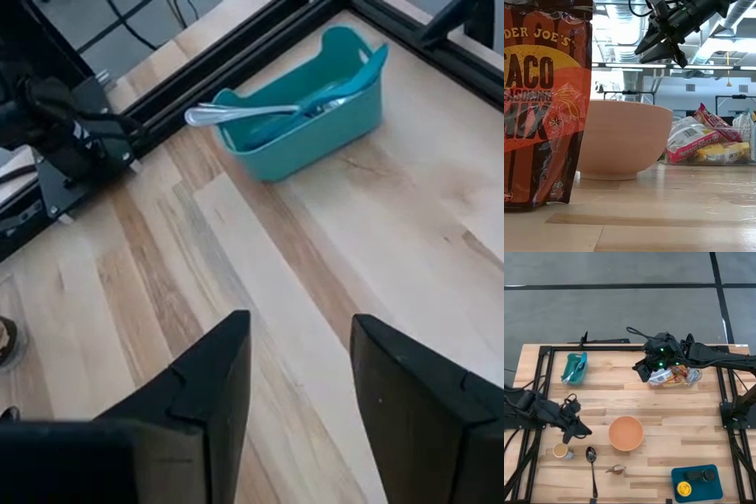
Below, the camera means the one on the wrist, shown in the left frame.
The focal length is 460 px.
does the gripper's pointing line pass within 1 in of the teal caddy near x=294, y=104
no
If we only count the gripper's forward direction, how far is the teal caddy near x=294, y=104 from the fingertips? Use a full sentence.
The teal caddy near x=294, y=104 lies ahead of the gripper tips, along the gripper axis, by 40.7 cm.
